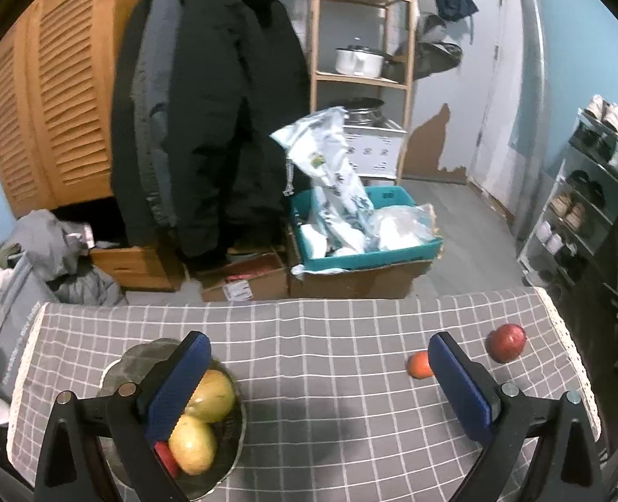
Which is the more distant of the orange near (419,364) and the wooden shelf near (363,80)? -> wooden shelf
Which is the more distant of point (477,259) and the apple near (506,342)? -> point (477,259)
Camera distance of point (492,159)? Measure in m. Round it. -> 1.45
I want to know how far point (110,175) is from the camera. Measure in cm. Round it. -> 51
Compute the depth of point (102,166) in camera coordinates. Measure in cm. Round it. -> 55
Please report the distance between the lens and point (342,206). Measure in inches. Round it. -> 24
